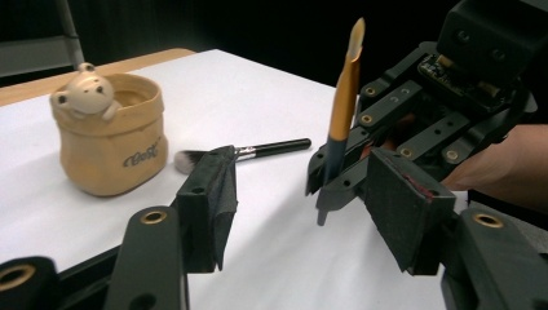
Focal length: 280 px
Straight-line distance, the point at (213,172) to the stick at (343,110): 57mm.
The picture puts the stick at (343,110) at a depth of 107mm.
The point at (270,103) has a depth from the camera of 421mm.
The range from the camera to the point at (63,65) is 1384mm.
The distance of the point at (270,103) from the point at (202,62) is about 190mm.
